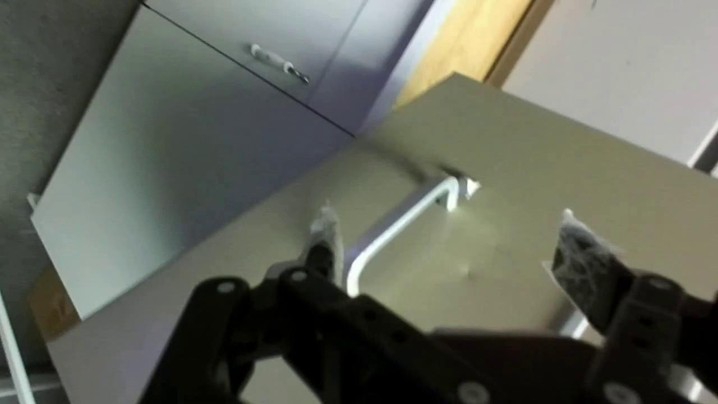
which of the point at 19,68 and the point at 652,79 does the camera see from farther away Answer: The point at 19,68.
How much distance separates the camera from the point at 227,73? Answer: About 717 millimeters.
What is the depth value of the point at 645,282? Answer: About 116 millimeters.
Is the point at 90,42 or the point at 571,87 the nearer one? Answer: The point at 571,87.
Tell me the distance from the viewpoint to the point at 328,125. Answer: About 608 millimeters.
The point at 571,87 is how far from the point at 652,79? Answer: About 97 millimeters.
